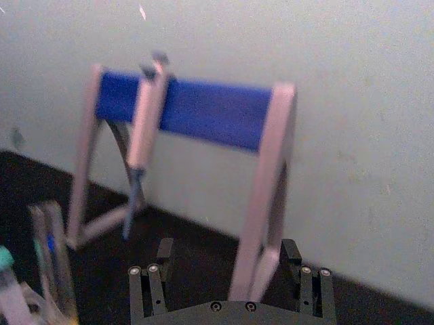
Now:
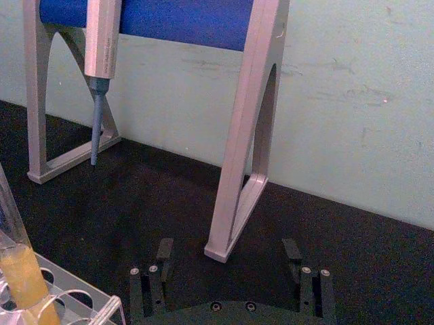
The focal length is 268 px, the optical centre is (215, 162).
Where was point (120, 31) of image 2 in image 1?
[159, 128]
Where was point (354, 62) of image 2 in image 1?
[357, 153]
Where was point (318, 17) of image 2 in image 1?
[322, 116]
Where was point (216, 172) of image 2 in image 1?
[234, 244]
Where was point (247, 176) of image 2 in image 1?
[264, 247]
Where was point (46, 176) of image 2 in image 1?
[81, 241]
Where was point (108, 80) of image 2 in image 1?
[145, 169]
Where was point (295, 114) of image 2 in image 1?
[306, 194]
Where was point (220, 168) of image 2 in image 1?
[237, 240]
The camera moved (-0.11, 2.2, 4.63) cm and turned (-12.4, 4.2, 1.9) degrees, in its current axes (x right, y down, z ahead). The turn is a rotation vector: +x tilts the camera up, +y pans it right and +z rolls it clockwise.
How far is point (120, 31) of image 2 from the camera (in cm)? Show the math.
Match in image 1: (159, 128)
Lens distortion: small
Without the rotation = (159, 128) rotated by (12.4, -4.2, -1.9) degrees = (132, 68)
Parallax in y = 68 − 31 = 37 px
Pixels from centre = 68 − 162 = -94 px
Depth = (focal length × move down − pixels from centre × move ahead) ÷ parallax = (268 × 2.2 − (-94) × 4.63) ÷ 37 = (589.6 − (-435.22)) ÷ 37 = 1024.82 ÷ 37 = 27.7 cm
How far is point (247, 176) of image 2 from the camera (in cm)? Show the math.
Match in image 1: (264, 247)
Lens distortion: small
Without the rotation = (264, 247) rotated by (12.4, -4.2, -1.9) degrees = (244, 185)
Parallax in y = 185 − 176 = 9 px, too small to triangulate
Estimated depth ≈ 41.9 cm
